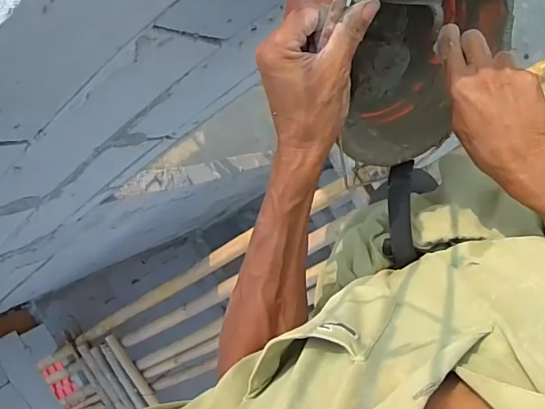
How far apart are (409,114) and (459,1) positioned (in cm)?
14.1

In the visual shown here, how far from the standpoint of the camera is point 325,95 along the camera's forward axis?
353 millimetres

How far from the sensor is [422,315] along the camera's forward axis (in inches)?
12.17

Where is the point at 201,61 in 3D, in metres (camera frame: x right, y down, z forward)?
(-0.119, -0.213, 0.728)

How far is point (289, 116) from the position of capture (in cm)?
36.4

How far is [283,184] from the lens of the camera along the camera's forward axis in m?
0.386

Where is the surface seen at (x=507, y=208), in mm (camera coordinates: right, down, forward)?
(243, 9, 462)

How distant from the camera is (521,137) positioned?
0.350 meters

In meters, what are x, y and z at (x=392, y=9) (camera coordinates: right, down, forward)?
(0.137, -0.231, 0.525)

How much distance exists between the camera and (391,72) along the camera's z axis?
0.533 meters

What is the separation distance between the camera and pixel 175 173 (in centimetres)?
165.6

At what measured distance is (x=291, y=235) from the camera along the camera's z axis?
0.402 metres

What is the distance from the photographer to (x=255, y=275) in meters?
0.413
